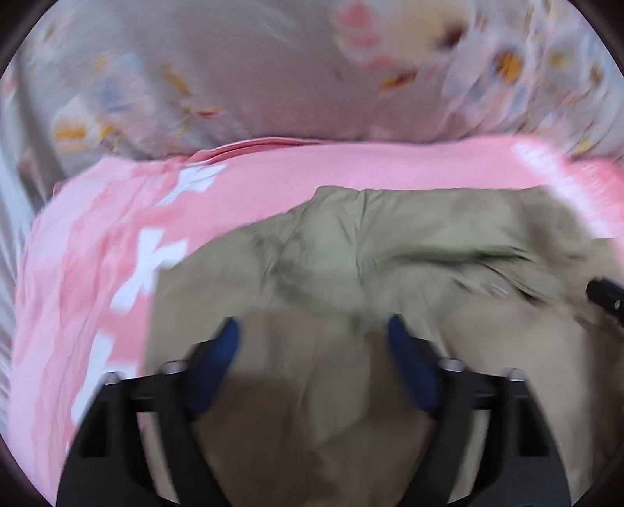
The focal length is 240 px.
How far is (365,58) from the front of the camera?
0.687 feet

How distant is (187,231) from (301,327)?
171mm

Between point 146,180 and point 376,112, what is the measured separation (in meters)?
0.366

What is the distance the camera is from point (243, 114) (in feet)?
0.990

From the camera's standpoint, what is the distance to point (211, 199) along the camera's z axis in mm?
253

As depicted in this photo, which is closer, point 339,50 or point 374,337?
point 374,337

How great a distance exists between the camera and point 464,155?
23.3cm

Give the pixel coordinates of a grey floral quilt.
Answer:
(272, 70)

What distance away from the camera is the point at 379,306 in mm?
149

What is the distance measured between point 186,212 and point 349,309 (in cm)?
21.5

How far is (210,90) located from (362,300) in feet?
1.082

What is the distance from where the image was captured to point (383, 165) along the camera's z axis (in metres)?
0.237

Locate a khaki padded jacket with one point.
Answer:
[390,249]

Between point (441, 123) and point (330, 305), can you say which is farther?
point (441, 123)

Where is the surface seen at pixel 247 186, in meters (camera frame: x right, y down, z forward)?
(-0.072, -0.074, 0.255)

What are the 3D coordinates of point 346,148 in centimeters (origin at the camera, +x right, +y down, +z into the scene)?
(4.3, -12.8, 27.5)

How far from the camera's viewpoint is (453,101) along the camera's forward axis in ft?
0.831

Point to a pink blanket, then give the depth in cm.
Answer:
[272, 171], 26.5 cm

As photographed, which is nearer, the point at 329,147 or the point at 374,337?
the point at 374,337

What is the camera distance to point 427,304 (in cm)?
14.3
